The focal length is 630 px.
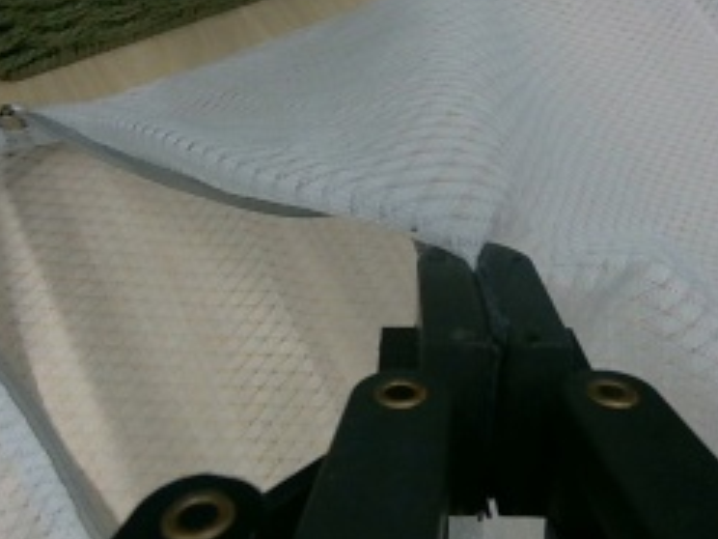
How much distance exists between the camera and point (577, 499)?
0.07m

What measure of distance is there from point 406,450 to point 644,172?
270mm

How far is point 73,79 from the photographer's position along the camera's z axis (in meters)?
0.28

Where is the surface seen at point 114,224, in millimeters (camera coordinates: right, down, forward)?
(-95, -18, 254)

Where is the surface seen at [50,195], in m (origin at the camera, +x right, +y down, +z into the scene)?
(-0.120, -0.029, 0.255)

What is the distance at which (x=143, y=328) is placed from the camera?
24.0 cm

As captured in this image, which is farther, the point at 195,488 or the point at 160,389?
the point at 160,389

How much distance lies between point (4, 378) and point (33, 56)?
133 millimetres

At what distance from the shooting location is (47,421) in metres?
0.23

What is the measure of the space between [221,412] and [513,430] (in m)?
0.17

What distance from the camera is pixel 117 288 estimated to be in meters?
0.24

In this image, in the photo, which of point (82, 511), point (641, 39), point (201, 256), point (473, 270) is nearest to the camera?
point (473, 270)

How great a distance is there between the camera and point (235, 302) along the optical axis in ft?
0.81

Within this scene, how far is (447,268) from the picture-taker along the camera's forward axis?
109 millimetres

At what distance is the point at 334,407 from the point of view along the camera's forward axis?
0.24m

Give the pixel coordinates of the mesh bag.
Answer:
(696, 126)

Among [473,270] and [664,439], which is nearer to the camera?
[664,439]

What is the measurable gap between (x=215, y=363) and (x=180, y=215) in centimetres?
6.2
